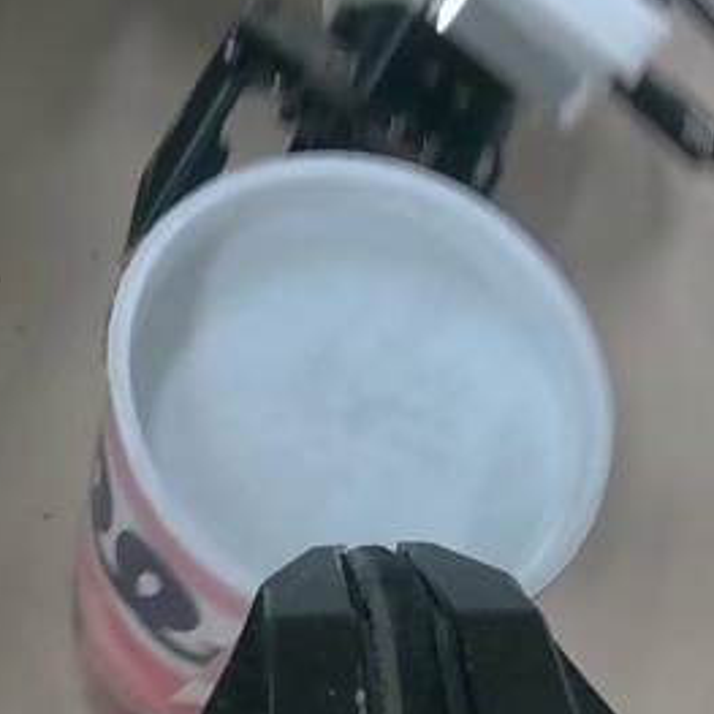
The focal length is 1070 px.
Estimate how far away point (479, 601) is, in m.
0.076
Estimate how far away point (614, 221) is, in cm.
34.1
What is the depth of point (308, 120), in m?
0.242
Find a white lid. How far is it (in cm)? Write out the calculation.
Position in the image: (351, 357)
Edge pixels: (109, 371), (606, 376)
Apparent size = √((606 − 109)² + (376 − 371)²) = 497 px
Actual size ≈ 7.0 cm
Depth = focal length × actual size ÷ apparent size = 1070 × 7.0 ÷ 497 = 15.1 cm
